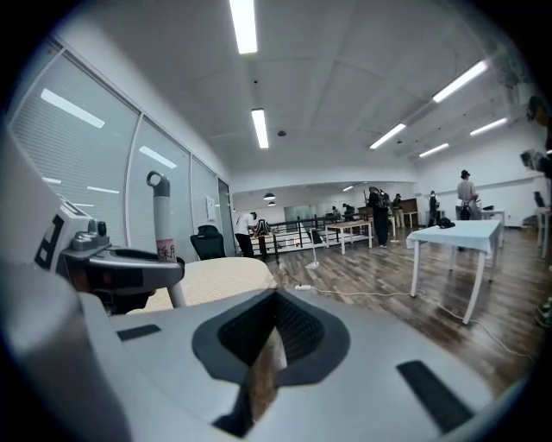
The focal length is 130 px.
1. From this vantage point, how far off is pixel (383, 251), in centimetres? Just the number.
259.2
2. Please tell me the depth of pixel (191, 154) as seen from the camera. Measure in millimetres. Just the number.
1818
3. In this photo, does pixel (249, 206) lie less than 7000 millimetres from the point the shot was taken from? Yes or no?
Yes
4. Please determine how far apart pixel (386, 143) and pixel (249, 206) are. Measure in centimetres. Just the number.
565.4
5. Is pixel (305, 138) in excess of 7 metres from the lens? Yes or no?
No
